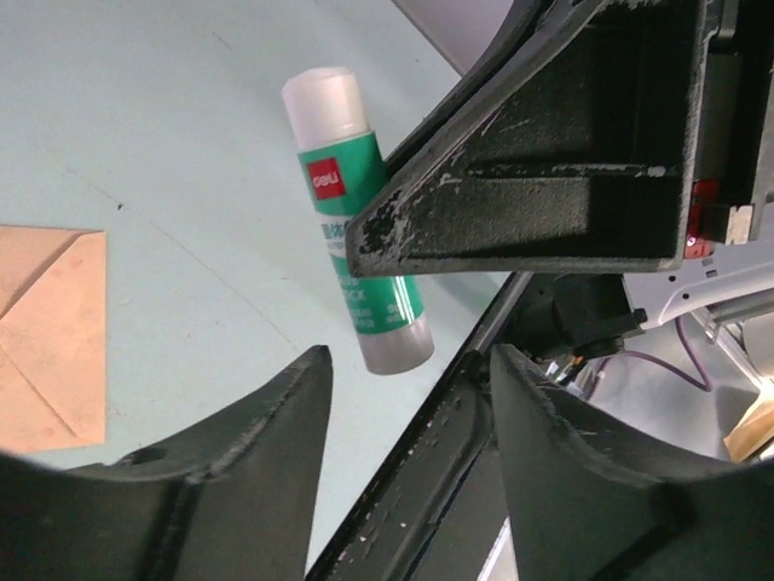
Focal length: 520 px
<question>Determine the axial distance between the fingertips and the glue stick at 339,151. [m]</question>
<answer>0.018</answer>
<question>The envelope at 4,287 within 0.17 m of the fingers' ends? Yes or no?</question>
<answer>no</answer>
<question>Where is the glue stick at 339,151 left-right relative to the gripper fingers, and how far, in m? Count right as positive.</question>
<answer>-0.016</answer>
